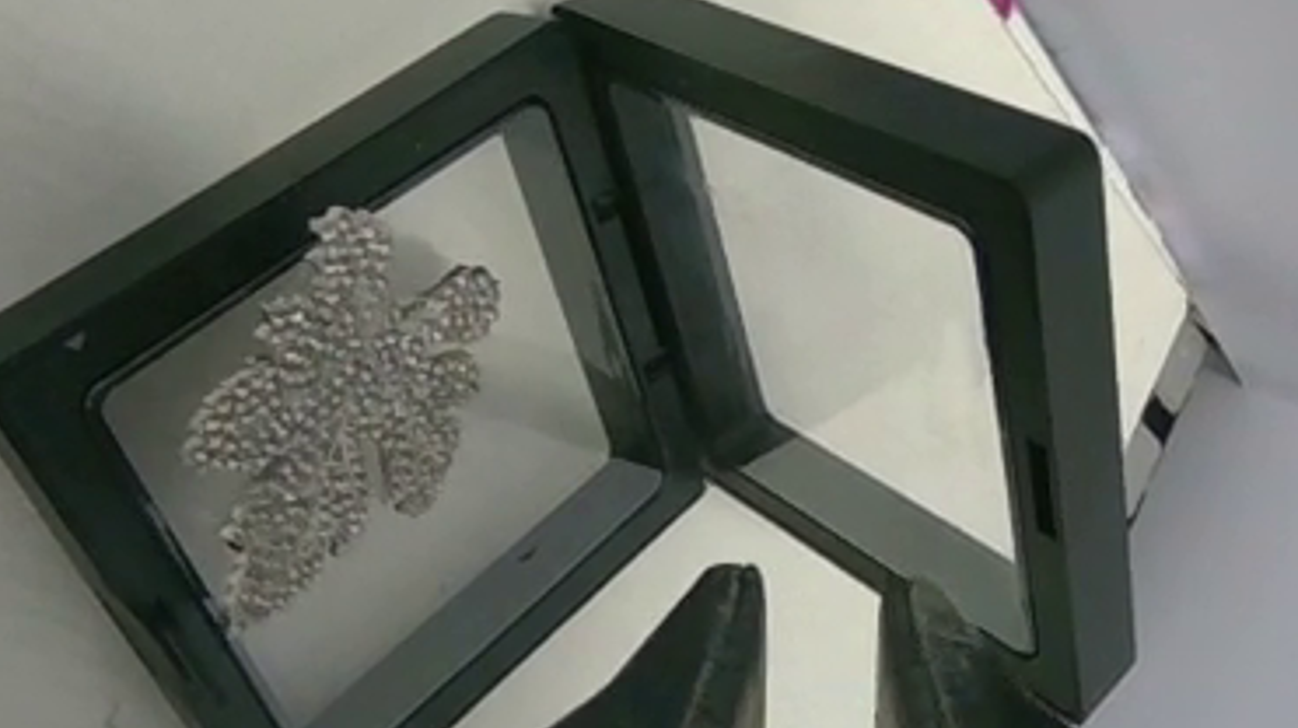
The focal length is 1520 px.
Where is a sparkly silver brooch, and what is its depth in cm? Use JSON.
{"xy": [327, 418], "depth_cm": 15.6}
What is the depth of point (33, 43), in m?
0.128
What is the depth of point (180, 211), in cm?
14.2
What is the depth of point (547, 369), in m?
0.181
